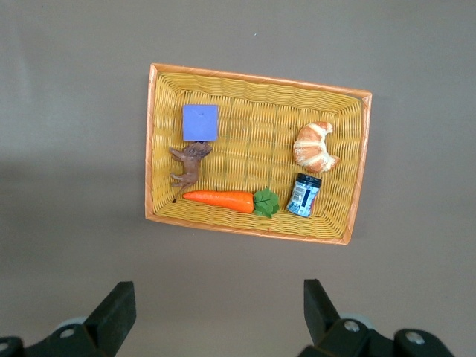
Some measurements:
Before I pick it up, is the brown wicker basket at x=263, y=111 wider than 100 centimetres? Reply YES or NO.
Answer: NO.
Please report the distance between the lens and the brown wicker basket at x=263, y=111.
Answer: ~56.5 centimetres.
